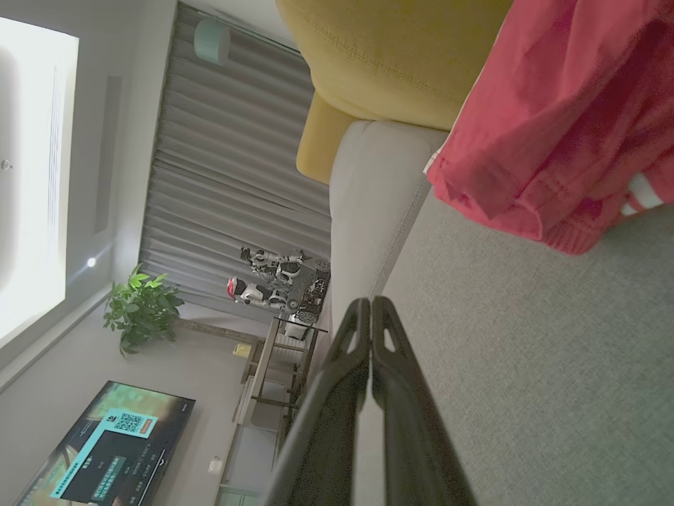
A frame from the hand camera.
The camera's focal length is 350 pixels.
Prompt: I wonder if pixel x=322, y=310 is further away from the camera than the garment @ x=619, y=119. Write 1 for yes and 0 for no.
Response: 1

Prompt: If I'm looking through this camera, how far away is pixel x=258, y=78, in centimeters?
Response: The camera is 356 cm from pixel x=258, y=78.

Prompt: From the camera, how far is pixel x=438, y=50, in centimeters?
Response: It's 50 cm away.

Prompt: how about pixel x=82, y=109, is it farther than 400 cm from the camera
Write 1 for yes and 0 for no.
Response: 0

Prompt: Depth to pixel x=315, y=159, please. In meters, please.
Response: About 3.00 m from the camera.

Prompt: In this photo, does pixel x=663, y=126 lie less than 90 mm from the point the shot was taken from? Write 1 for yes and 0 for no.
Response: 0

